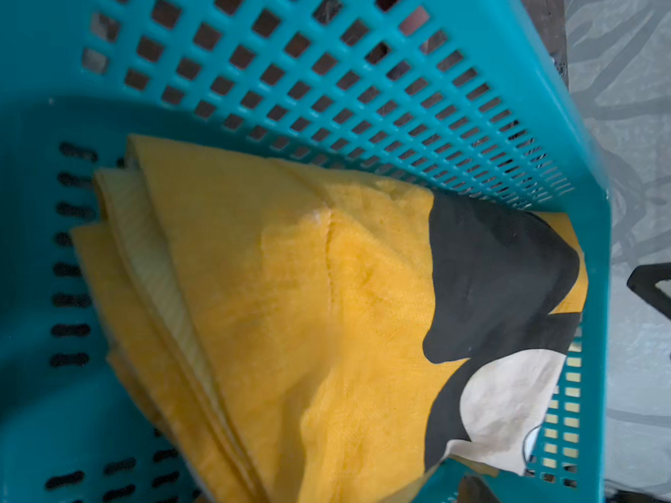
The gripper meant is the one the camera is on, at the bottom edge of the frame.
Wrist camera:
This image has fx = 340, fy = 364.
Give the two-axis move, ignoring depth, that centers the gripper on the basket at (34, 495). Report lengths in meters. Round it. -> 0.10 meters left / 0.01 meters down
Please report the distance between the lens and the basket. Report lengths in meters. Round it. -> 0.10 meters
